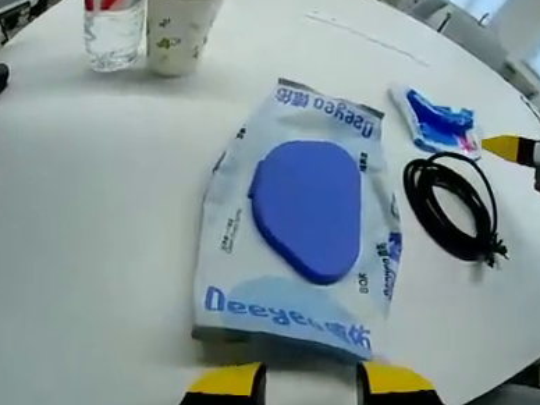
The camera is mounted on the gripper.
(1) what depth is the spot at pixel (234, 281) at
[a] 0.079 m
[b] 0.136 m
Solution: b
(2) Estimate depth: the spot at pixel (107, 139).
[a] 0.182 m
[b] 0.046 m
[c] 0.362 m
[d] 0.091 m
Solution: a
(3) What is the depth value of the spot at pixel (465, 391)?
[a] 0.535 m
[b] 1.066 m
[c] 0.269 m
[d] 0.135 m
Solution: d
(4) Tell me how far into the scene the spot at pixel (529, 322) sits, measured from the camera.
[a] 0.771 m
[b] 0.185 m
[c] 0.378 m
Solution: b
(5) Give me the range from the camera to the spot at pixel (192, 96).
[a] 0.450 m
[b] 0.116 m
[c] 0.228 m
Solution: c
(6) What's farther from the viewpoint: the spot at pixel (85, 251) or the spot at pixel (505, 299)?
[a] the spot at pixel (505, 299)
[b] the spot at pixel (85, 251)
Solution: a
